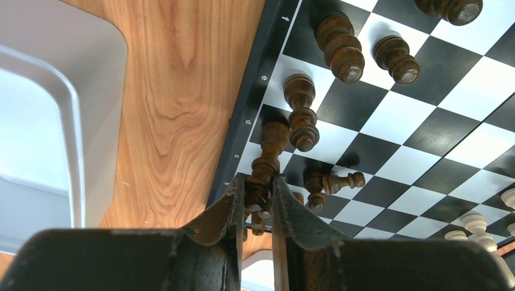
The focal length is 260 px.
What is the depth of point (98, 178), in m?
0.182
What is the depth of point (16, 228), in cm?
21.6
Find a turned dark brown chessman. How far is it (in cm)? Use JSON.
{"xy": [394, 60], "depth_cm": 11.5}
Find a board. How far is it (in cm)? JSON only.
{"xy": [422, 134], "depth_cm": 16.3}
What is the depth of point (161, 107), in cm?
17.9
